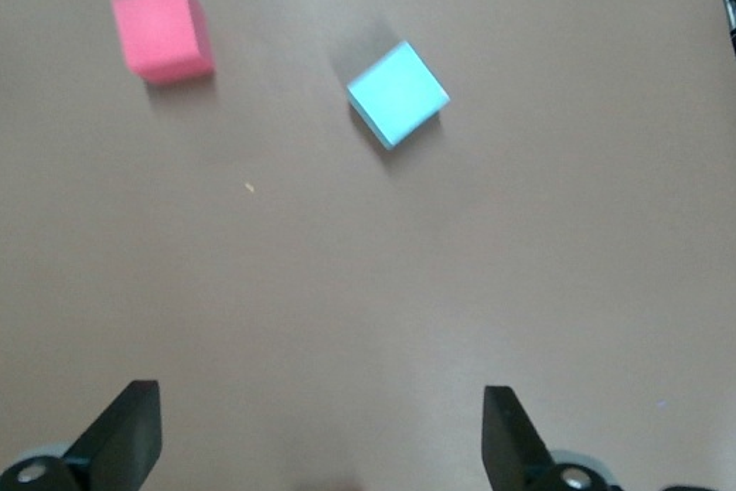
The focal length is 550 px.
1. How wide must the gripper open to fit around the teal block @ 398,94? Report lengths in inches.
Somewhere near 2.6in.
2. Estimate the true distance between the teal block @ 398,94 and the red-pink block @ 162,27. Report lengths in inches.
~7.7in
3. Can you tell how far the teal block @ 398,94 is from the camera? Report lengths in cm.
The teal block @ 398,94 sits about 44.3cm away.
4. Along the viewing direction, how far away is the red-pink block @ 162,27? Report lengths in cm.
It's 43.6cm away.
